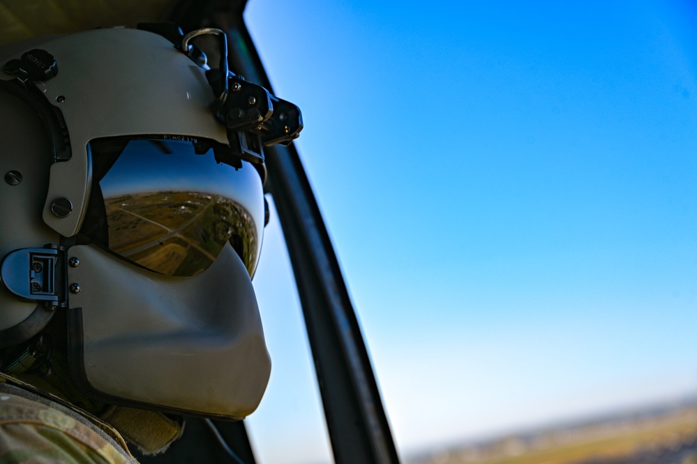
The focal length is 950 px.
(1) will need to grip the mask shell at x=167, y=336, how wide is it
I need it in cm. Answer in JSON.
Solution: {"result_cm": 15.9}
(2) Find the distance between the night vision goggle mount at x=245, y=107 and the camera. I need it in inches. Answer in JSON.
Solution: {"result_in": 31.3}
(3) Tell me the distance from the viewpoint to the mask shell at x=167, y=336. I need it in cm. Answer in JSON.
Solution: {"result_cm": 71.9}
